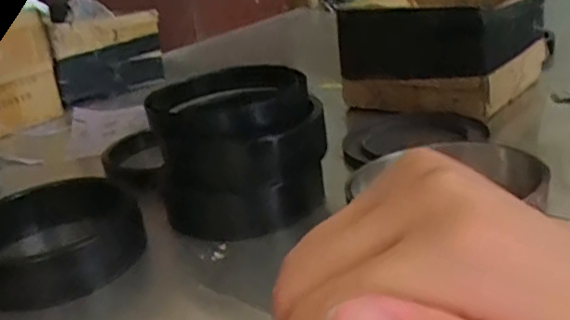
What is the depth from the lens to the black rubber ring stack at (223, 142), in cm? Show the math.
Edge pixels: (149, 127), (325, 127)
Real size parallel to the image plane ~ 20.5 cm
Apparent size = 325 - 149 = 176 px
Focal length ~ 600 px
Distance from the camera = focal length * real size / apparent size = 600 * 20.5 / 176 = 69.9 cm
